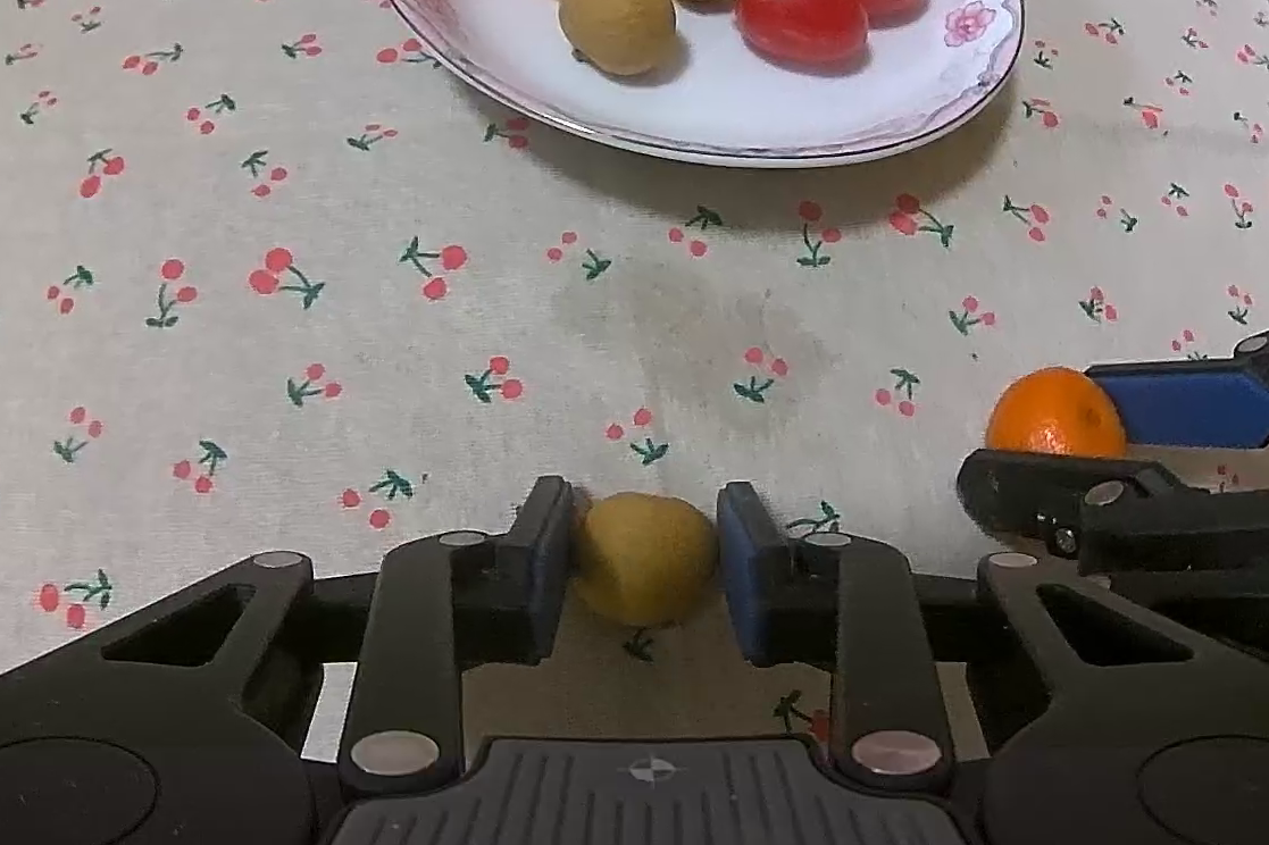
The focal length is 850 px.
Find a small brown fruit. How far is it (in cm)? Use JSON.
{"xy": [645, 576], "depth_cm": 14.1}
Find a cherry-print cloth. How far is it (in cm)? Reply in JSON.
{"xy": [200, 222], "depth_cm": 19.2}
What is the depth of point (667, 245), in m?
0.205
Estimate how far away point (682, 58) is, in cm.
22.8
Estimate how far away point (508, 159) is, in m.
0.211
